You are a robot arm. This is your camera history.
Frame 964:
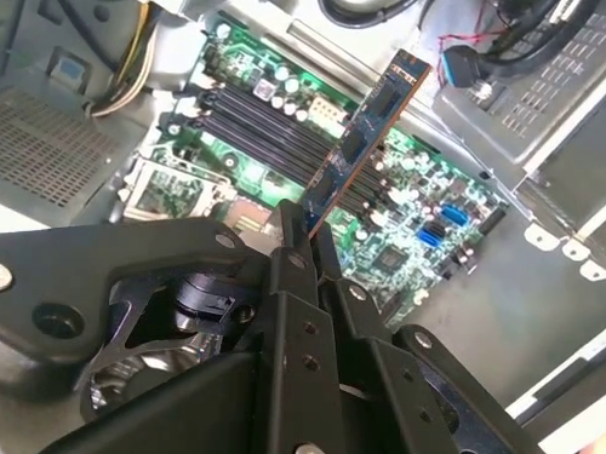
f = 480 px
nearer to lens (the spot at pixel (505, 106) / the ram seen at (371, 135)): The ram seen at (371, 135).
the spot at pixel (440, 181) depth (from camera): 35.3 cm.
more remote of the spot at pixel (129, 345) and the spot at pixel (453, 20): The spot at pixel (453, 20).
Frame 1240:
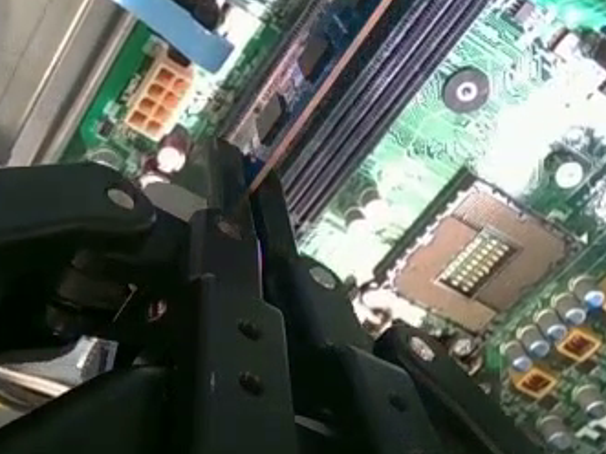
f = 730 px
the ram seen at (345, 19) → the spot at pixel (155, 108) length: 5.0 cm.
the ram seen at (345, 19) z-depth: 17.3 cm.
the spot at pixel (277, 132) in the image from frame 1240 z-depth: 17.8 cm.
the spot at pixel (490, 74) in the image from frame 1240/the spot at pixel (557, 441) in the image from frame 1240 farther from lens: The spot at pixel (557, 441) in the image from frame 1240.
